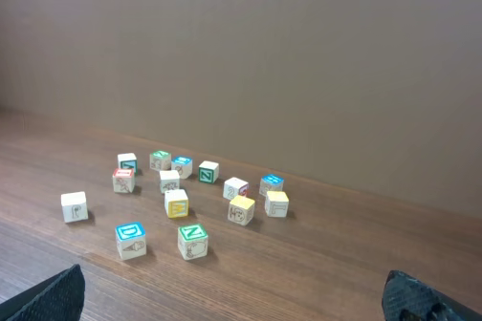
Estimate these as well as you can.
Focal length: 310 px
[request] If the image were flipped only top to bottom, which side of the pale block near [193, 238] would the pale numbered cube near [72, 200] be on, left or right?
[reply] Left
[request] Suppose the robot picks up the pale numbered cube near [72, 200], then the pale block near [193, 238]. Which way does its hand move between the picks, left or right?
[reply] Right
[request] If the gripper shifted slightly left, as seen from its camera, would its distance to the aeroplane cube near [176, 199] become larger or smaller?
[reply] Smaller
